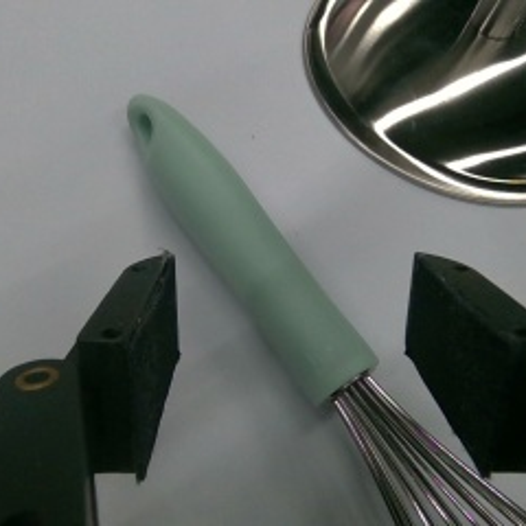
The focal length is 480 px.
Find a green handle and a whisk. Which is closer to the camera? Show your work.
Green handle: pixel (323, 349), depth ≈ 12.8 cm
Whisk: pixel (435, 492), depth ≈ 9.9 cm
Compare the depths: 9.9 < 12.8
Closer to the camera: whisk
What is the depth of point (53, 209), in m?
0.171
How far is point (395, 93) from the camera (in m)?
0.191
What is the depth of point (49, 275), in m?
0.160
